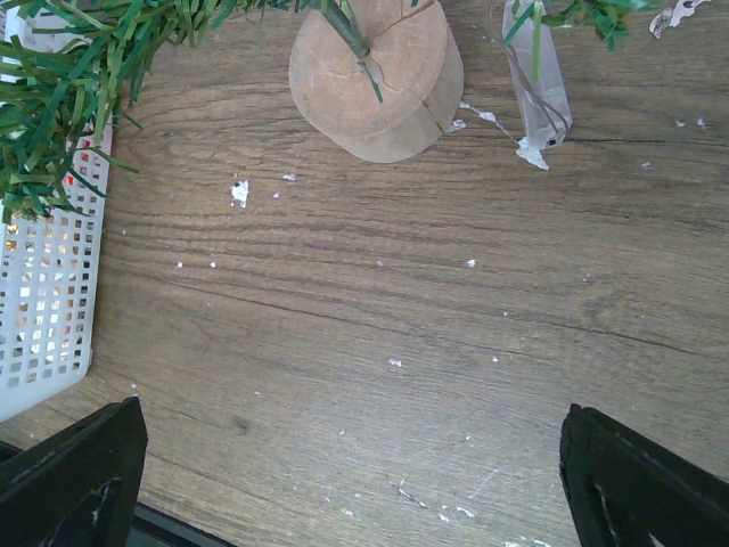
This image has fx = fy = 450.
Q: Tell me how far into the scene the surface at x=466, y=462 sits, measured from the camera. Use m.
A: 0.263 meters
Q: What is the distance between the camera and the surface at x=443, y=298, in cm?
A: 27.2 centimeters
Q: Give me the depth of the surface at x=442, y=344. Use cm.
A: 27.2 centimeters
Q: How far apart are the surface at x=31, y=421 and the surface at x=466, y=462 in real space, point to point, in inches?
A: 15.8 inches
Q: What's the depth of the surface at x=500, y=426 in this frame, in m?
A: 0.257 meters
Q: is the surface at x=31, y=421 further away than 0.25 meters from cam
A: yes
